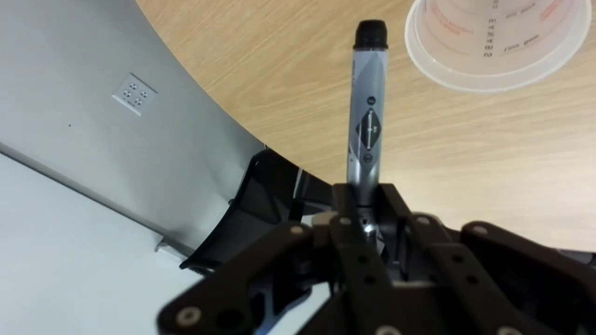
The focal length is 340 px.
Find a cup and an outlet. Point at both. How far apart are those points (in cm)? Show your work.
Cup: at (493, 77), depth: about 23.1 cm
Outlet: at (135, 94), depth: about 130.0 cm
Offset across the image: about 79.2 cm
Depth offset = 130.0 - 23.1 = 106.9 cm
Total distance = sqrt(offset across the image^2 + depth offset^2) = sqrt(79.2^2 + 106.9^2) = 133.0 cm
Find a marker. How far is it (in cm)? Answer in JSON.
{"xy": [367, 117], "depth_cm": 15.0}
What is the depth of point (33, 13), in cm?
110.0
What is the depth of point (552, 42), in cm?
20.7
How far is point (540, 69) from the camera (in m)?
0.21
